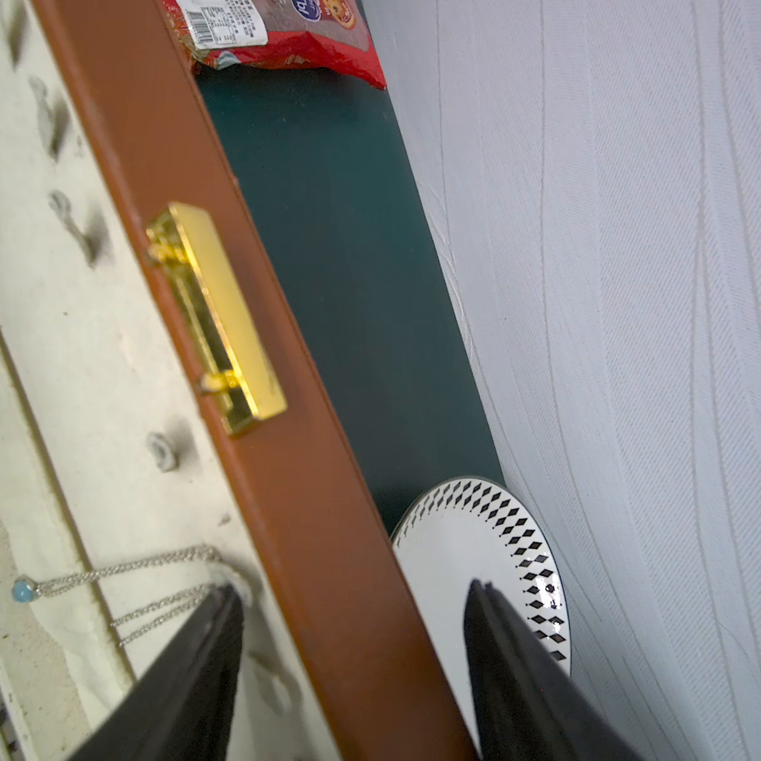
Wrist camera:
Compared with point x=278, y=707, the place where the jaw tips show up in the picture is higher.
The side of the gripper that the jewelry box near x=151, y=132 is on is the left.
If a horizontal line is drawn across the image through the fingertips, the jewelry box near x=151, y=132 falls above it.
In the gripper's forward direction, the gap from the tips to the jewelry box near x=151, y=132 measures 2.0 centimeters.
